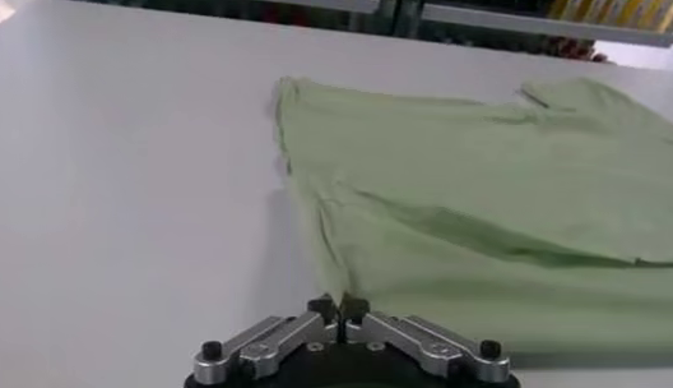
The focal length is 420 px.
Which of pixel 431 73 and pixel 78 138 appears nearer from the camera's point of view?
pixel 78 138

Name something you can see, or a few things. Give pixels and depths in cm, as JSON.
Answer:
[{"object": "shirt", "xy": [502, 217], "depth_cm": 32.0}]

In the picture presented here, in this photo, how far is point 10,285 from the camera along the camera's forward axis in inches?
8.05

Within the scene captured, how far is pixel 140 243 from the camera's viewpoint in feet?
0.800

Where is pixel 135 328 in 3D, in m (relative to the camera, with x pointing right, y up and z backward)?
(-0.100, -0.067, -0.202)

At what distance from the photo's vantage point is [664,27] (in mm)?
1353

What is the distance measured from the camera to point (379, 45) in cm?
60.7

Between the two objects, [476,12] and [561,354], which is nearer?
[561,354]

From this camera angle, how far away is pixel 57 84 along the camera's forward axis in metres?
0.363

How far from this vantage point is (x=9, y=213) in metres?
0.240

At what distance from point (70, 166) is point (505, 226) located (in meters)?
0.307

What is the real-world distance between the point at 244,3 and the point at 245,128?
99.1 centimetres

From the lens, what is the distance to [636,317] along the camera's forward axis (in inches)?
10.46

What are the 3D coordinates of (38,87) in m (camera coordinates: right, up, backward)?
(-0.261, 0.093, -0.353)

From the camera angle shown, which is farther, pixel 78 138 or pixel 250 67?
pixel 250 67

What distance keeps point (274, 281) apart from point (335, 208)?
71mm

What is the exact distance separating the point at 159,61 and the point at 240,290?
0.311m

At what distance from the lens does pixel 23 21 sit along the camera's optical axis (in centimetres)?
45.0
